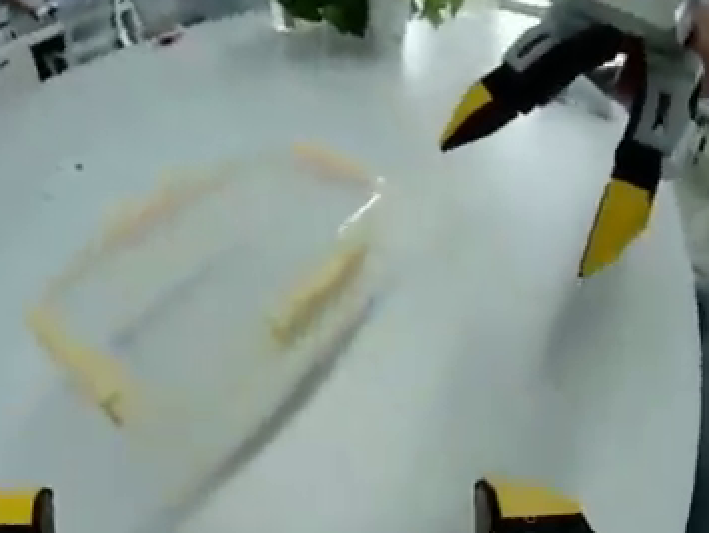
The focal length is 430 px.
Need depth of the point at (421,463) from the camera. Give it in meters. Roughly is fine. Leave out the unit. 0.18
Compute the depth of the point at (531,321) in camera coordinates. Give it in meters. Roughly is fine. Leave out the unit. 0.25
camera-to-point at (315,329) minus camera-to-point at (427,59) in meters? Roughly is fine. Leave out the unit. -0.47
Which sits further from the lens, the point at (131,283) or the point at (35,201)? point at (35,201)
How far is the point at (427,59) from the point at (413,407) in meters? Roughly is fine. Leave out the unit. 0.68
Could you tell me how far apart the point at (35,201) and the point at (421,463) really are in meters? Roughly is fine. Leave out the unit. 0.41
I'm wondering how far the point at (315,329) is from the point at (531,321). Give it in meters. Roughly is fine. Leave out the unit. 0.14
